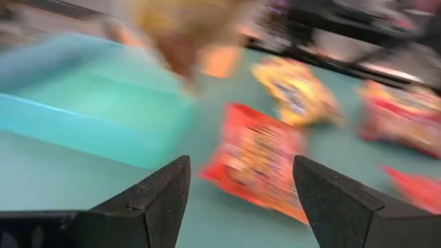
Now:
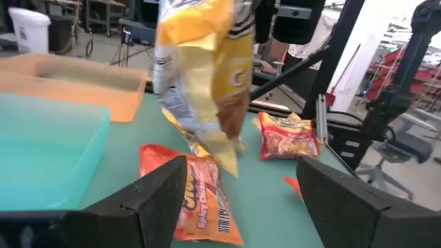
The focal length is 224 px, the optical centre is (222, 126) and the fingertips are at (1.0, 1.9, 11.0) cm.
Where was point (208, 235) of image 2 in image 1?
[276, 204]
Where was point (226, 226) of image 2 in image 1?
[295, 200]
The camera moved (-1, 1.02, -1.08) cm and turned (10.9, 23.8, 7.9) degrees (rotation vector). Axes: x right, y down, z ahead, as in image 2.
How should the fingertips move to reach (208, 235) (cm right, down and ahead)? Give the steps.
Same point in image 1: (276, 204)
Lens distortion: small
Corrected for the turn = (276, 204) rotated by (-10.9, -23.8, -7.9) degrees = (196, 251)
Shift in y = 251 - 235 = 16 px
Pixels from centre = 251 - 126 = 125 px
Depth = (focal length * move down - pixels from centre * move ahead) / shift = (224 * 1.02 - 125 * (-1.08)) / 16 = (228.48 - (-135)) / 16 = 363.48 / 16 = 22.7 cm
Right of the camera = (x - centre x) * depth / focal length = (208 - 222) * 22.7 / 224 = -1.4 cm
Down from the camera = (y - centre y) * depth / focal length = (235 - 126) * 22.7 / 224 = 11.0 cm
From the fingertips = (right, down, depth) - fingertips = (-1.4, 11.0, 22.7) - (1.0, 1.9, 11.0) = (-2.4, 9.1, 11.7) cm
If I closed now, would that point be between the fingertips? no
